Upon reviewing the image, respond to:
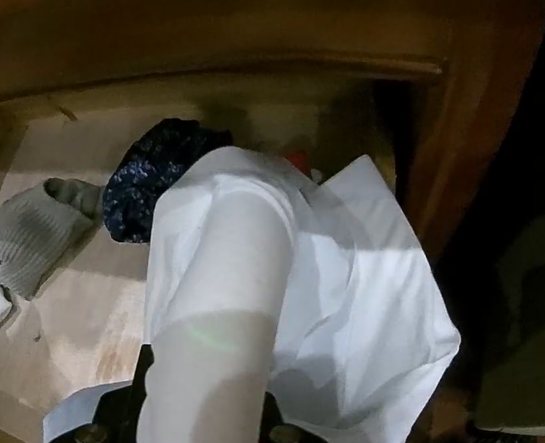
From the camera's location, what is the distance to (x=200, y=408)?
0.248 ft

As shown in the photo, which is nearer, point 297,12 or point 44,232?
point 297,12

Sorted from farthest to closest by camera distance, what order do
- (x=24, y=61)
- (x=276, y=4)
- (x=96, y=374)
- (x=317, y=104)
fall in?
(x=317, y=104), (x=96, y=374), (x=24, y=61), (x=276, y=4)

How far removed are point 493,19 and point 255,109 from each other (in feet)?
0.728

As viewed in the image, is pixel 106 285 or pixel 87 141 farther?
pixel 87 141

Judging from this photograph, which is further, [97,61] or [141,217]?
[141,217]

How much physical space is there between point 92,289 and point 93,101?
0.166 m

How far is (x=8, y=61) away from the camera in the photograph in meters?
0.128

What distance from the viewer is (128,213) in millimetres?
242

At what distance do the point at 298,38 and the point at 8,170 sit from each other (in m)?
0.323

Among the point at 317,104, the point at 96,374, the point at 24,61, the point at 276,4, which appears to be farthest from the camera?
the point at 317,104

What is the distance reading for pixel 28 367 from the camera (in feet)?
0.768

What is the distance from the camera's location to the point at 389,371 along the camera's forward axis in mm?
150

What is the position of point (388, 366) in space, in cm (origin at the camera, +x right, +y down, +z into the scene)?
(4.8, 5.6, 15.0)

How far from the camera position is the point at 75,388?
0.225 meters

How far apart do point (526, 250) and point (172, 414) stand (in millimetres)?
315

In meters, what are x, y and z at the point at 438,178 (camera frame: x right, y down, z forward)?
(0.074, -0.019, 0.169)

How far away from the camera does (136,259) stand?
10.26 inches

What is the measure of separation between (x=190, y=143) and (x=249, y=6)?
0.156 m

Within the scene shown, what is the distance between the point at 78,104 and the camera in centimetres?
31.8

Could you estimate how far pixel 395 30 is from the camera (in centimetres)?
10.7

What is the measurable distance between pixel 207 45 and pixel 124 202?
14.9 cm

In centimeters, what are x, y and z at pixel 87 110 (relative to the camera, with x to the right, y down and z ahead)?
(-15.9, -10.2, 32.4)
